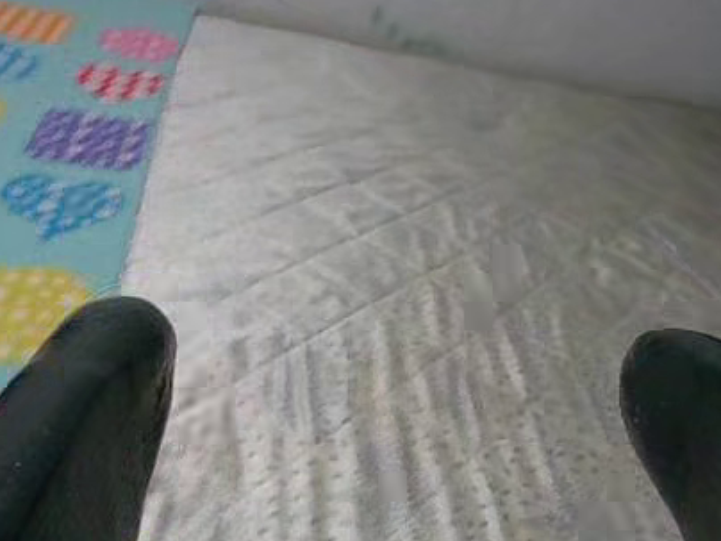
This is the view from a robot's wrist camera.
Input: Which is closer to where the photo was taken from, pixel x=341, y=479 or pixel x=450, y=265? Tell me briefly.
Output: Pixel x=341, y=479 is nearer.
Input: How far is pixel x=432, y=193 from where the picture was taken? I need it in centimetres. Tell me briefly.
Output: 101.5 cm.
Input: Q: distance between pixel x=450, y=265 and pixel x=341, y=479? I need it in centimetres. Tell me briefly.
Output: I'd say 36.8 cm.
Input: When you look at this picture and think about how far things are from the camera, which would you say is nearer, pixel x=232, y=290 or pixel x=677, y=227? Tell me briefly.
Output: Pixel x=232, y=290 is closer to the camera.
